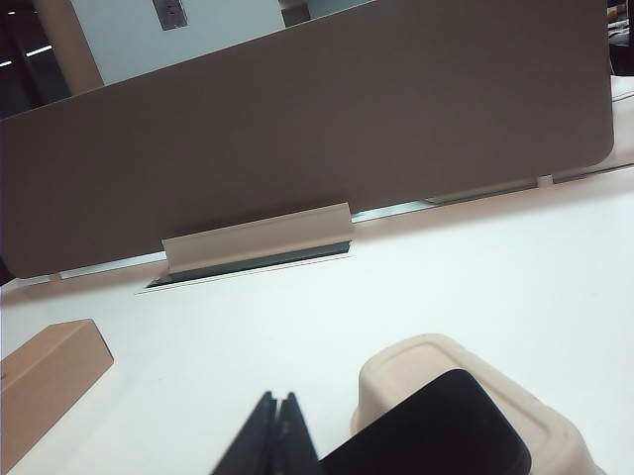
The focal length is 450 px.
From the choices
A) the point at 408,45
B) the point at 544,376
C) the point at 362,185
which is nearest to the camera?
the point at 544,376

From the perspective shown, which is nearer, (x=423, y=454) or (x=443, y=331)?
(x=423, y=454)

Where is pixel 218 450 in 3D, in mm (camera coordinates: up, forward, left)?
(-179, 377, 87)

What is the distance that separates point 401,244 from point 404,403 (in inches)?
16.92

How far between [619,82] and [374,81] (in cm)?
45.2

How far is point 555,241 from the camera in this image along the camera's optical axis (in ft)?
1.875

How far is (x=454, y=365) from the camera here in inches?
12.68

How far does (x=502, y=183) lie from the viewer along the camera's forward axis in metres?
0.775

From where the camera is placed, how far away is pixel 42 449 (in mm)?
439

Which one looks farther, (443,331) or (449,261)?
(449,261)

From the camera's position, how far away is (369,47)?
703 millimetres

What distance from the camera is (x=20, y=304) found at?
905 millimetres

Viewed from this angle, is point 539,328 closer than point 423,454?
No

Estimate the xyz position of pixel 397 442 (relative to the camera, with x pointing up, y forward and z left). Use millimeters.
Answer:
(-118, 258, -43)

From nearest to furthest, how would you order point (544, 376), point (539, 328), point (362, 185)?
point (544, 376), point (539, 328), point (362, 185)

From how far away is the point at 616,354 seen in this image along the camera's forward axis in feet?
1.190

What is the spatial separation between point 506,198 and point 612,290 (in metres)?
0.340

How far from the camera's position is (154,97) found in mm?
781

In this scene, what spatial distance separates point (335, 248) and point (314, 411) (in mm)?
380

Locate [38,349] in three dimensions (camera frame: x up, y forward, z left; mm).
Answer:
(-126, 501, 315)

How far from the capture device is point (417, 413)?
26.7 centimetres

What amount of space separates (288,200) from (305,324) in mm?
341

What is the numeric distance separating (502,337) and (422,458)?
21.4cm
